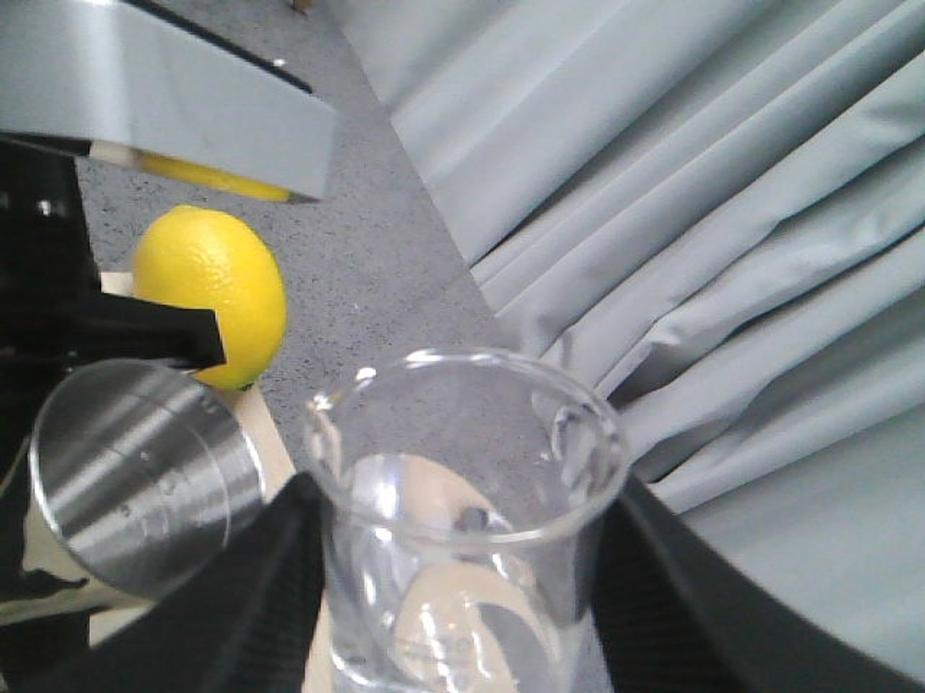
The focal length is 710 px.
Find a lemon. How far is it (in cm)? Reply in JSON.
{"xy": [200, 259], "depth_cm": 30.8}
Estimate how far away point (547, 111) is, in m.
0.646
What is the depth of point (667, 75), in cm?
60.0
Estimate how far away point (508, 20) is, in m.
0.697
